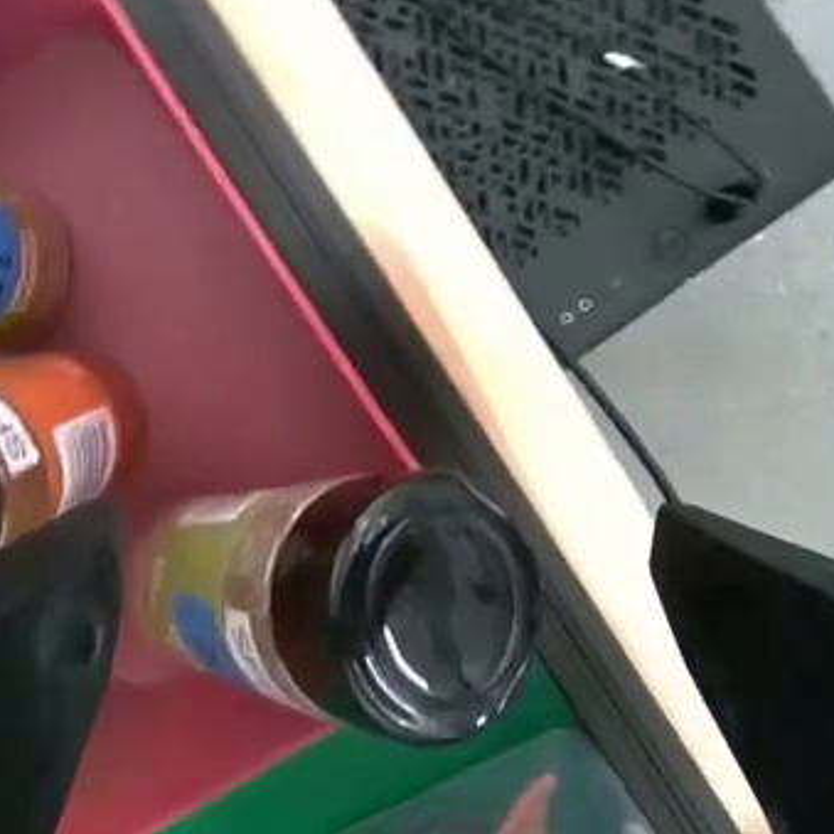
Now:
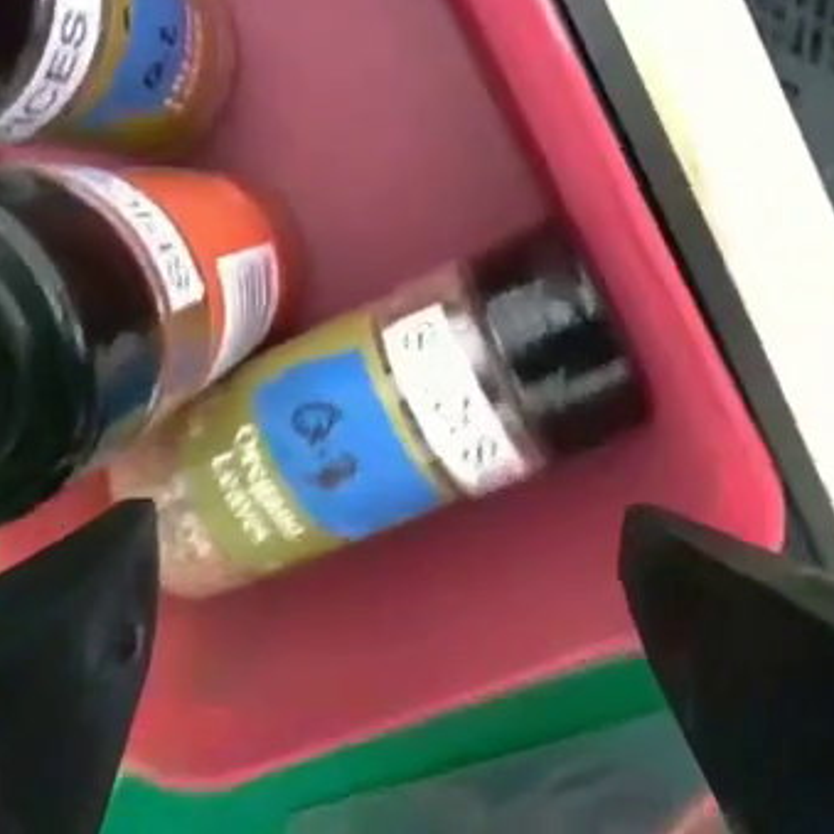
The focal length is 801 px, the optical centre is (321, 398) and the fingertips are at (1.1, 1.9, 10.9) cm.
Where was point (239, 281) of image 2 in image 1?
[75, 442]
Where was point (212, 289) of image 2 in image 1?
[48, 452]
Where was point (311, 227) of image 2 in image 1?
[144, 386]
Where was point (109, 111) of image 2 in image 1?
out of view
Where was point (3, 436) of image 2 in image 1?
out of view
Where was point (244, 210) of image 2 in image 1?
[81, 382]
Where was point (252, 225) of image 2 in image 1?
[87, 393]
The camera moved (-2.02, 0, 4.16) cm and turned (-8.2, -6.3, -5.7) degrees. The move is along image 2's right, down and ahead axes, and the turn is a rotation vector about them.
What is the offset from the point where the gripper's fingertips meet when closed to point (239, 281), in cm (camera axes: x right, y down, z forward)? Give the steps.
Match in image 1: (75, 442)
Lens distortion: small
Without the rotation = (75, 442) rotated by (8.2, 6.3, 5.7) degrees = (170, 308)
Parallax in x = 170 - 239 = -69 px
Pixels from centre = 170 - 321 = -151 px
Depth = (focal length × move right - pixels from centre × move ahead) / parallax = (801 × (-2.02) - (-151) × 4.16) / (-69) = (-1618.02 - (-628.16)) / (-69) = -989.86 / (-69) = 14.3 cm
Right of the camera = (x - centre x) × depth / focal length = (239 - 321) × 14.3 / 801 = -1.5 cm
Down from the camera = (y - centre y) × depth / focal length = (281 - 398) × 14.3 / 801 = -2.1 cm
Offset = (right, down, depth) - fingertips = (-1.5, -2.1, 14.3) - (1.1, 1.9, 10.9) = (-2.6, -4.0, 3.4) cm
Between the fingers? no
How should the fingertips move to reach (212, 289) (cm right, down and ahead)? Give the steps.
Match in image 1: (48, 452)
Lens distortion: small
Without the rotation = (48, 452) rotated by (8.2, 6.3, 5.7) degrees = (144, 315)
Parallax in x = 144 - 212 = -68 px
Pixels from centre = 144 - 321 = -177 px
Depth = (focal length × move right - pixels from centre × move ahead) / parallax = (801 × (-2.02) - (-177) × 4.16) / (-68) = (-1618.02 - (-736.32)) / (-68) = -881.7 / (-68) = 13.0 cm
Right of the camera = (x - centre x) × depth / focal length = (212 - 321) × 13.0 / 801 = -1.8 cm
Down from the camera = (y - centre y) × depth / focal length = (289 - 398) × 13.0 / 801 = -1.8 cm
Offset = (right, down, depth) - fingertips = (-1.8, -1.8, 13.0) - (1.1, 1.9, 10.9) = (-2.9, -3.7, 2.1) cm
Between the fingers? no
